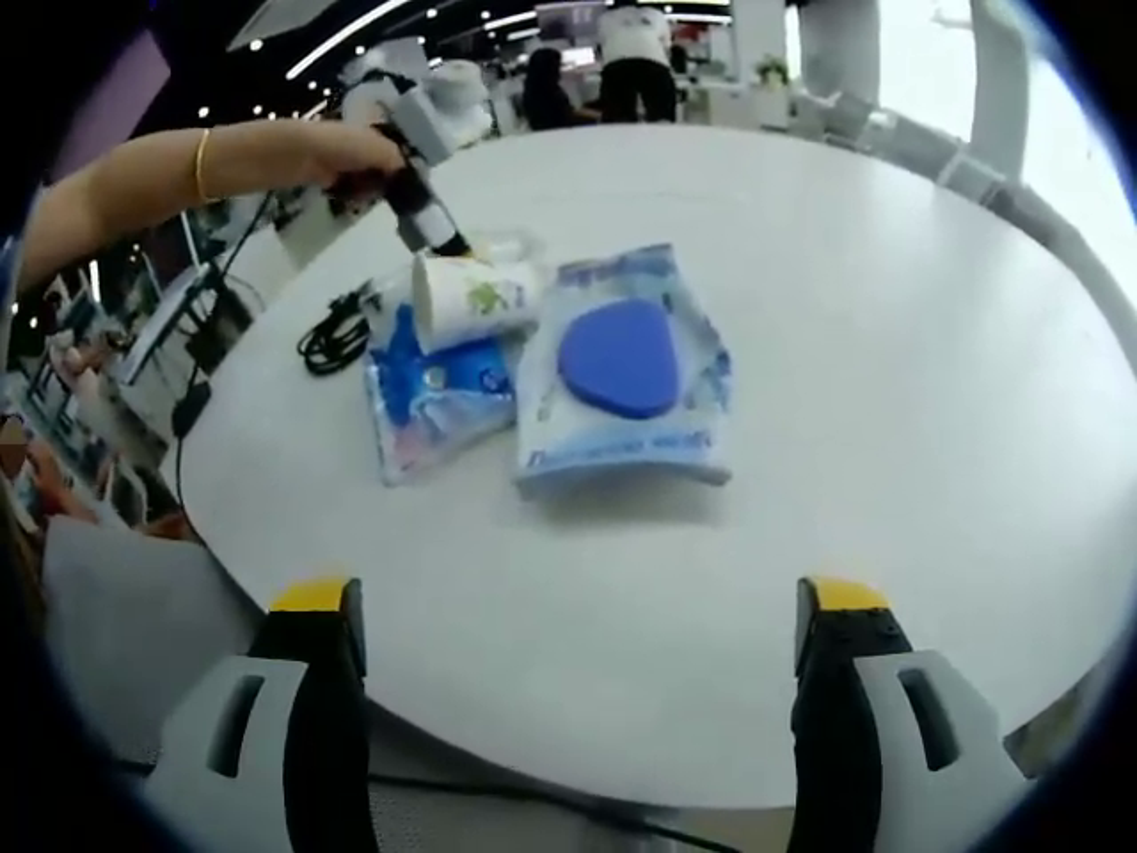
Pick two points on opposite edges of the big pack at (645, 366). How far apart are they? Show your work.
Physical size ~ 13.2 cm
Opposite edges: (518, 373), (729, 363)
Size in pixels = sqrt((729 - 518)**2 + (373 - 363)**2) = 211 px
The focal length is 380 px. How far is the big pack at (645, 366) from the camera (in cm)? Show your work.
Distance = focal length * physical size / size in pixels = 380 * 13.2 / 211 = 23.8 cm
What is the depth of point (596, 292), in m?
0.287
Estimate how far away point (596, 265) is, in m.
0.293
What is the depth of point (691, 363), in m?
0.226
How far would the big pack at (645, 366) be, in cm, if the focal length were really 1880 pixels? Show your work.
Distance = focal length * physical size / size in pixels = 1880 * 13.2 / 211 = 117.6 cm
